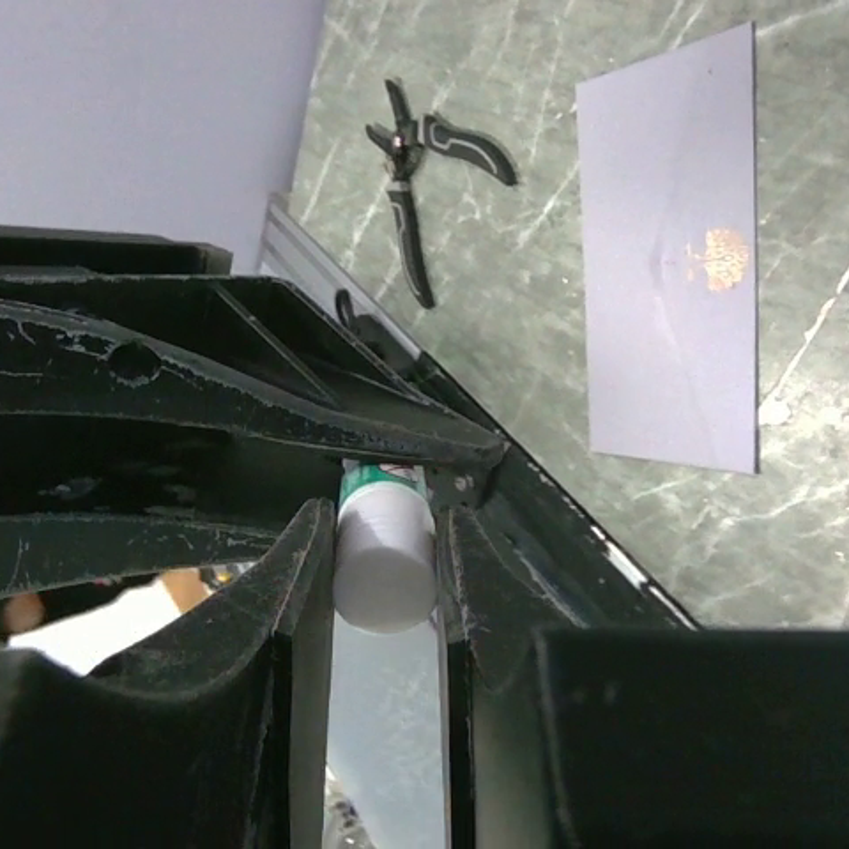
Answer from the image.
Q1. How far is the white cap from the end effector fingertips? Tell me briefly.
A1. Straight-line range from the fingertips to the white cap: 0.7in.

